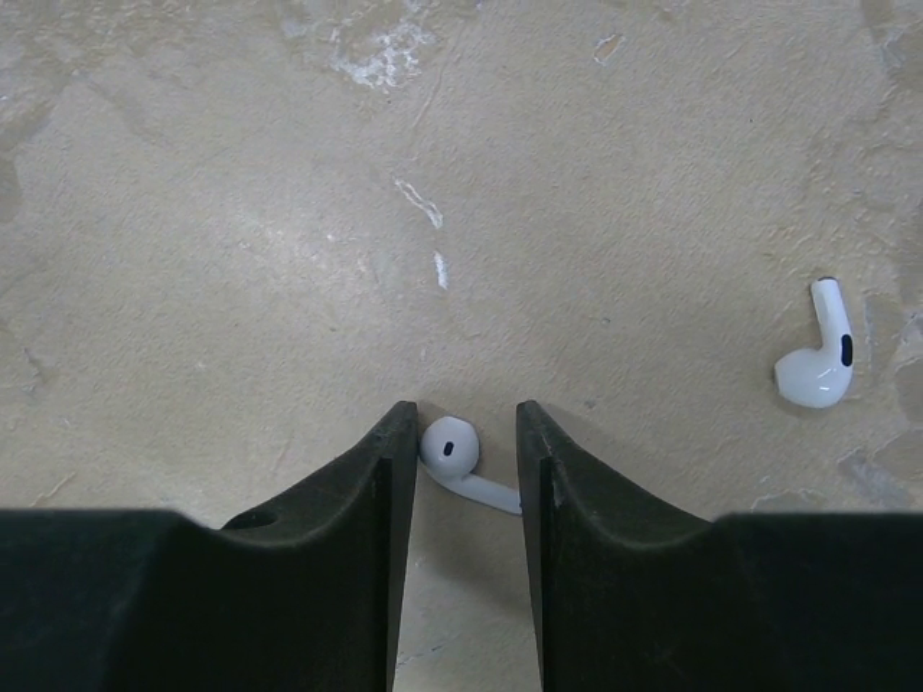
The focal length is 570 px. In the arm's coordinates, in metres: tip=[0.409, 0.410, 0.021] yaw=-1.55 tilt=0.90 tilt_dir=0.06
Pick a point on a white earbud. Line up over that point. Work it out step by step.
White earbud: at (450, 447)
Spot straight below the gripper: (467, 412)
Offset right in the picture ~ -0.005 m
Offset up in the picture ~ -0.009 m
Picture right, in the arm's axes = (cos(yaw), sin(yaw)) = (cos(-1.55), sin(-1.55)) = (0.021, -1.000)
Picture up, in the arm's axes = (-sin(yaw), cos(yaw)) = (1.000, 0.021)
Move = offset right * picture right + offset up * picture up = -0.005 * (0.021, -1.000) + (-0.009) * (1.000, 0.021) = (-0.009, 0.005) m
Goal = tip + move = (0.409, 0.410) + (-0.009, 0.005) = (0.400, 0.415) m
Length of the move = sqrt((-0.009)**2 + 0.005**2) = 0.010 m
Lined up already (within 0.02 m)? 0.010 < 0.02, so yes
